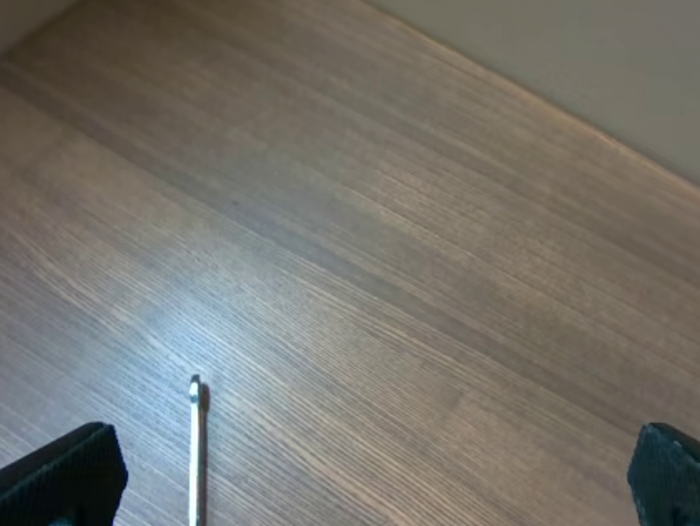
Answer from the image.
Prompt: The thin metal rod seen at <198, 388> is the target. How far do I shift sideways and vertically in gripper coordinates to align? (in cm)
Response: left: 12.0 / down: 15.8

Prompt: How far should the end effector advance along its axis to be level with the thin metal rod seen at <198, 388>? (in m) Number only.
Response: 0.206

